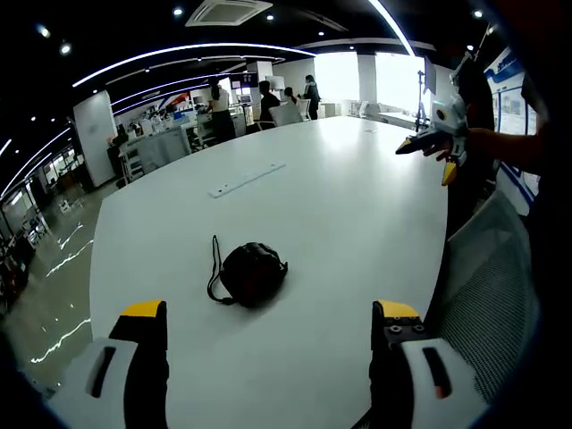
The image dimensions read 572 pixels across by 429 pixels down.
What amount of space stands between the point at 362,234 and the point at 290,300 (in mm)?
203

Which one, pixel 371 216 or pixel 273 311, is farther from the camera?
pixel 371 216

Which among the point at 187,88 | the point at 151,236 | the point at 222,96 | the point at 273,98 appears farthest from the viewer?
the point at 187,88

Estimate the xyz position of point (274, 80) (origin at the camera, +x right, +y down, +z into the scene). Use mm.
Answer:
(-49, -3577, 4042)

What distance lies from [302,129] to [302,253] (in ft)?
3.678

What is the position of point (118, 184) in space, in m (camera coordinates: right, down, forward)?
(-2.827, -0.581, 2.468)

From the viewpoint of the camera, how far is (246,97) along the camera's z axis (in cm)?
335.2

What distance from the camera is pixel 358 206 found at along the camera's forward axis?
0.441 meters

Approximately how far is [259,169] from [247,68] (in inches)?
262.05

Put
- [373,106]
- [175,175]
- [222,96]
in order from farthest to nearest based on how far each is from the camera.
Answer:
[373,106] → [222,96] → [175,175]

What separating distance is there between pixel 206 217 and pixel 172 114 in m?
5.429

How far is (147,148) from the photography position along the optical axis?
4.130 ft

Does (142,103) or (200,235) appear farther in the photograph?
(142,103)

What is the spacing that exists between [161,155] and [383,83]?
17.839ft

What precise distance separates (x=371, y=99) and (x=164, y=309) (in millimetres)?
5854

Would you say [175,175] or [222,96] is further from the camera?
[222,96]

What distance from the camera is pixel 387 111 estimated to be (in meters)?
3.861

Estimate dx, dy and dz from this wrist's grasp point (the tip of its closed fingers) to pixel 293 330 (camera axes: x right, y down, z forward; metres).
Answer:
(0.020, 0.097, 0.111)

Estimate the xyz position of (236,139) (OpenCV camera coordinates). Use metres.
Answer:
(-0.256, -0.490, 1.115)

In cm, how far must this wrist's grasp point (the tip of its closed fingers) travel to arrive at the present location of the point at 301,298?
16.9

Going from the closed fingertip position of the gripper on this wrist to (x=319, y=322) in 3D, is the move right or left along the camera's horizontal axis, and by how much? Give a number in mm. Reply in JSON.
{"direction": "right", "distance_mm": 57}

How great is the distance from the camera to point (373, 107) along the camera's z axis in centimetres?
409.0

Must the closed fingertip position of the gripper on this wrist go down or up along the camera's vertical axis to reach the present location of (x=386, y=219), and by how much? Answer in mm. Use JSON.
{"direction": "up", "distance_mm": 53}

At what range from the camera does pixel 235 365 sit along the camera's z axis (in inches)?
7.41

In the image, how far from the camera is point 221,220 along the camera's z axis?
1.444 ft

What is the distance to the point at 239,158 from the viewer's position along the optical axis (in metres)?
0.791

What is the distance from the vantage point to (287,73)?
5.311 metres
